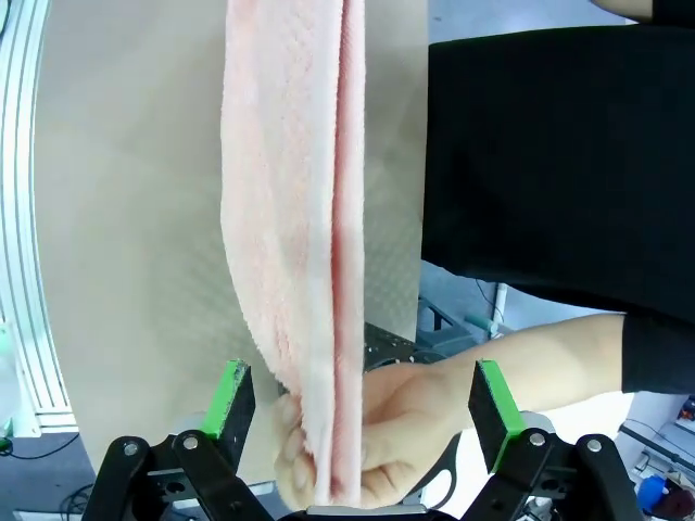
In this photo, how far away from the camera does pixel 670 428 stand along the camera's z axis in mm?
3659

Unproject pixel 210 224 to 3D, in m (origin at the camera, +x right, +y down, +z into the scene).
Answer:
(-0.189, -0.059, 0.509)

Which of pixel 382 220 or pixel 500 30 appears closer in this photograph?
pixel 382 220

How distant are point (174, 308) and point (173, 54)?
351 millimetres

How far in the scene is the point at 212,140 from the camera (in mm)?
486

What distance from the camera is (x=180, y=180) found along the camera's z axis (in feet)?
1.57

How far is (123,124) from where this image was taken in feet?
1.41

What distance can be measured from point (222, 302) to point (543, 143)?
0.49 m

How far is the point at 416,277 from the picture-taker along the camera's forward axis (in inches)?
26.56

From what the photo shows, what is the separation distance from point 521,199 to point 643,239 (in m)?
0.18

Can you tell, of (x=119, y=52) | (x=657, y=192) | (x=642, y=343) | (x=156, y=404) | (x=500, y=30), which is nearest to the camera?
(x=657, y=192)

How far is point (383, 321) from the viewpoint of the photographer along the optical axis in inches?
26.24

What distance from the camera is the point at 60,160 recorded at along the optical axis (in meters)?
0.40

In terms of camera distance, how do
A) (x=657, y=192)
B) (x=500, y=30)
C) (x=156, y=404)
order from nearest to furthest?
(x=657, y=192), (x=156, y=404), (x=500, y=30)

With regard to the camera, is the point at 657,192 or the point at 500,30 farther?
the point at 500,30

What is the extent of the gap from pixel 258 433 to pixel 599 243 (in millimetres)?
586

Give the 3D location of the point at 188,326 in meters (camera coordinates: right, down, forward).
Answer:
(-0.230, 0.084, 0.525)

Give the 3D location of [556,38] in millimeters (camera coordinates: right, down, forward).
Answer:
(269, -297, 397)

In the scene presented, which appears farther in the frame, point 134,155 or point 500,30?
point 500,30

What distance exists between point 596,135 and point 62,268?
27.17 inches

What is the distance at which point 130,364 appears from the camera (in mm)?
497

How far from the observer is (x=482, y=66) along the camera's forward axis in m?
0.51

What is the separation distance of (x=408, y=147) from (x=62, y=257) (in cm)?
54.8
